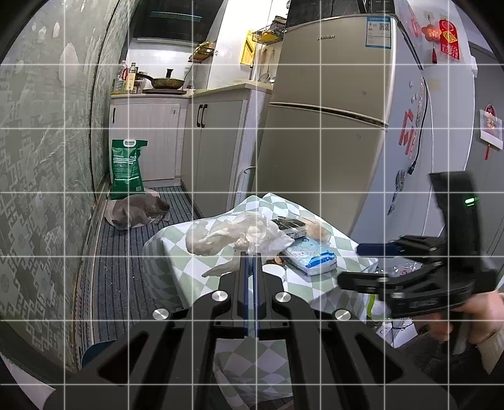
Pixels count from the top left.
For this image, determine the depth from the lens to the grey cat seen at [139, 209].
95.9 cm

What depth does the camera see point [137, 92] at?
105.5 cm

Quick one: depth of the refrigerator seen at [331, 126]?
39.3 cm

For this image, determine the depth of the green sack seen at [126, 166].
111.0 cm

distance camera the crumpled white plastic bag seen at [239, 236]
13.4 cm

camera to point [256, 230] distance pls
13.6 cm

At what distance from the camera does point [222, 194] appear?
79.6 cm

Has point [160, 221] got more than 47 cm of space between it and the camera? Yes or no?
yes

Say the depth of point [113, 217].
93.3 cm

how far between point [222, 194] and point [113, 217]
71.1 cm

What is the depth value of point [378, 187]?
39.1 cm

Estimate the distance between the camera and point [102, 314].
44.9 cm

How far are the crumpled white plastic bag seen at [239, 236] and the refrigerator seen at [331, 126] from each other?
38.9 cm

